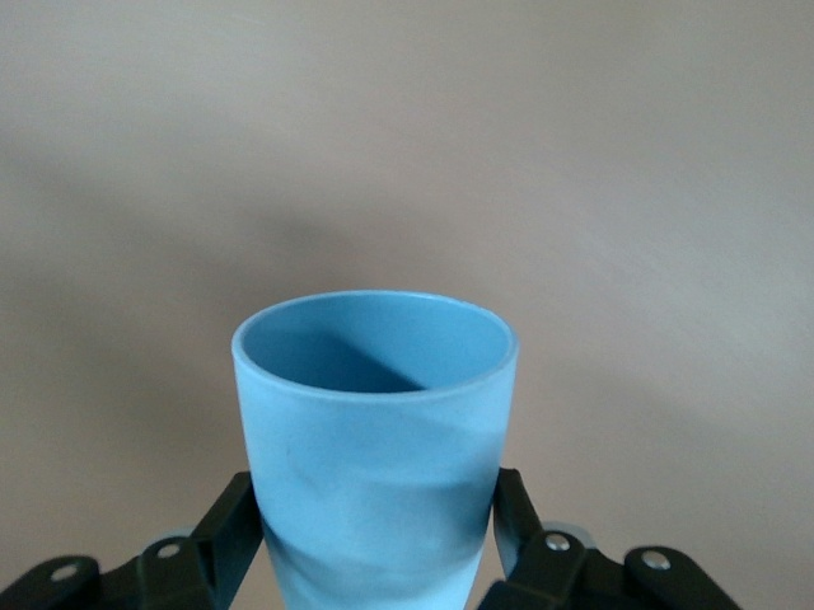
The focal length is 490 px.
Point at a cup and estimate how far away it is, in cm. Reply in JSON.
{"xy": [388, 475], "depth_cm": 11.4}
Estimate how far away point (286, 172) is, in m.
0.365
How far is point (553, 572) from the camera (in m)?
0.099
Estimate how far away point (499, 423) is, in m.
0.129
